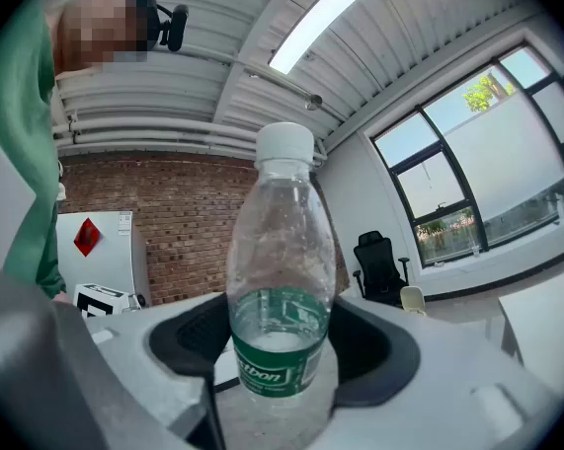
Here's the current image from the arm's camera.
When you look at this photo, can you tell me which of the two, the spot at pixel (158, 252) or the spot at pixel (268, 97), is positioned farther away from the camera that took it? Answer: spot at pixel (268, 97)
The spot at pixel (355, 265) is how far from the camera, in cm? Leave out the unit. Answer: 225
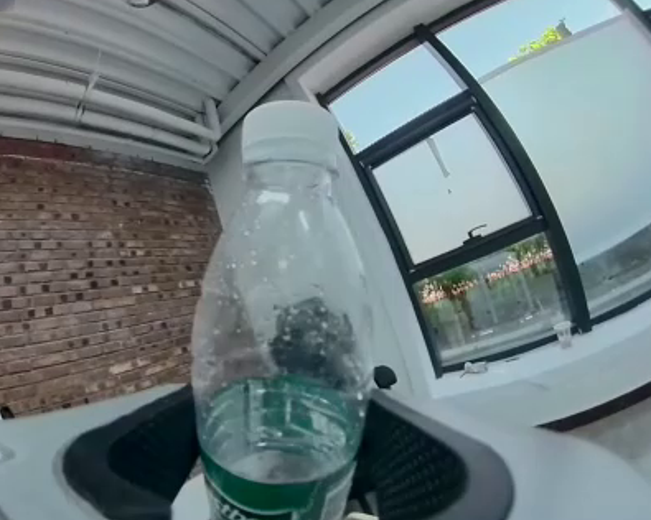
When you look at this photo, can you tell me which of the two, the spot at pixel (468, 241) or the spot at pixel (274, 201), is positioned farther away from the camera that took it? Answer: spot at pixel (468, 241)
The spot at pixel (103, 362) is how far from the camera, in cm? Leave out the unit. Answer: 85
